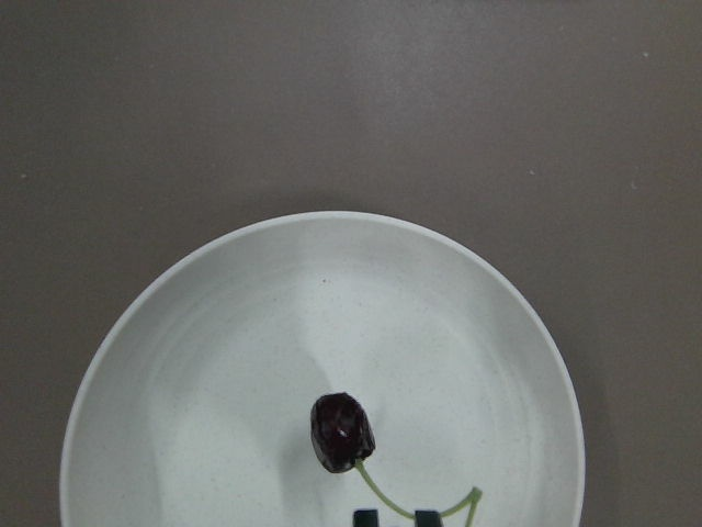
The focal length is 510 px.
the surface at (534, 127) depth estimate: 0.246 metres.
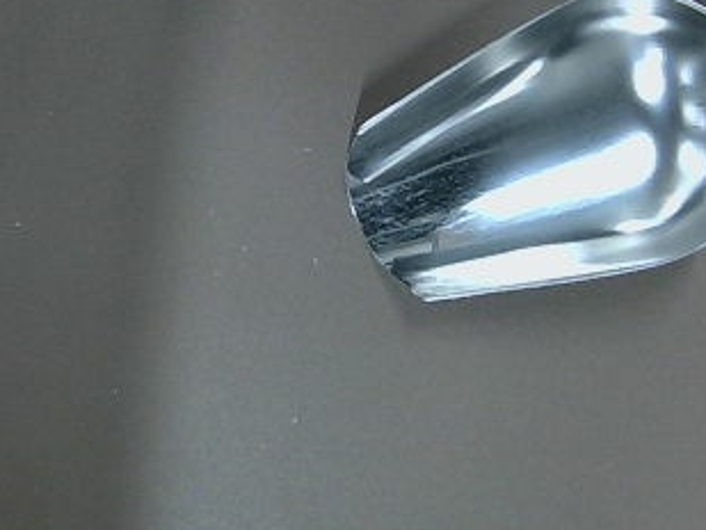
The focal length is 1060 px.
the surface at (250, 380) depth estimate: 0.413 metres.
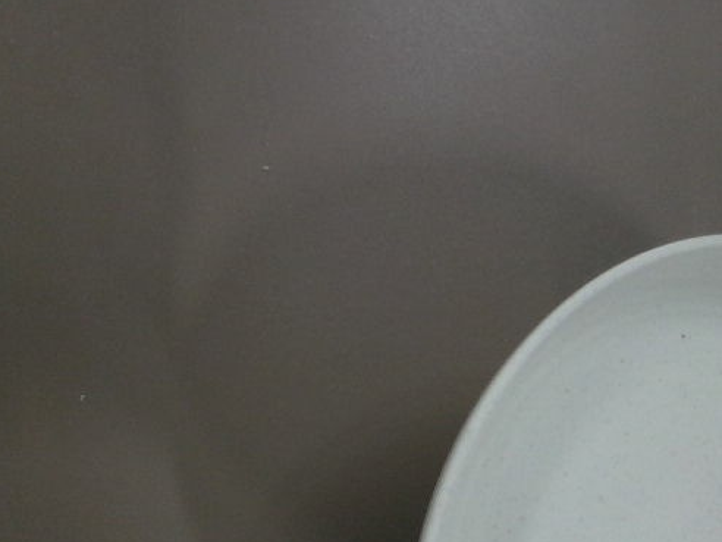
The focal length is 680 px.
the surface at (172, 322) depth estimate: 0.236 metres.
